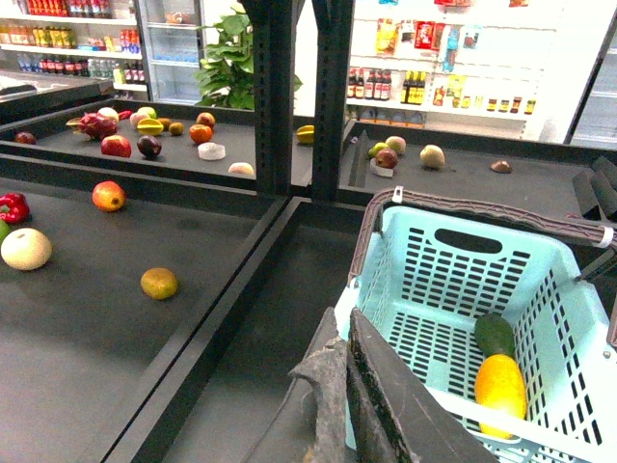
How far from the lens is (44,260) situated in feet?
2.630

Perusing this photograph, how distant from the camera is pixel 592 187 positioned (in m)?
1.241

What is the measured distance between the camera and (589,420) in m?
0.386

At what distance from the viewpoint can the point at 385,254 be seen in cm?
60.4

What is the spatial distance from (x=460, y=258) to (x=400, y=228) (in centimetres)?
11.1

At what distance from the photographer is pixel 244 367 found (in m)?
0.596

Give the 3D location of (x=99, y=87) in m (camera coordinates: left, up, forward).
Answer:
(0.998, 0.717, 1.834)

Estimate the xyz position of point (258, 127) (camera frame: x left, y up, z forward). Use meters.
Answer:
(0.116, 0.260, 0.920)

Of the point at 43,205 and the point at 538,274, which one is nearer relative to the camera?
the point at 538,274

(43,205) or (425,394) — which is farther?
(43,205)

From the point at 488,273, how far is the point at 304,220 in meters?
0.487

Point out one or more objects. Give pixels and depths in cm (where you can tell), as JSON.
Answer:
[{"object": "mango", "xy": [501, 388], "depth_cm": 50.9}, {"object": "avocado", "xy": [495, 335], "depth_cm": 60.5}, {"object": "basket", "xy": [424, 256], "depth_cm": 66.6}, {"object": "back shelves", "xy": [448, 72]}]

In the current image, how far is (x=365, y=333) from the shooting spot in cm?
8.7

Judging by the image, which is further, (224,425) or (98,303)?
(98,303)

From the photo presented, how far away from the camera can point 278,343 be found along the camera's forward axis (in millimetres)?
639

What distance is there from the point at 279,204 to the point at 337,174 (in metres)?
0.167

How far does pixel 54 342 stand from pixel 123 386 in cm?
17.5

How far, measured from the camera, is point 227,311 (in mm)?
623
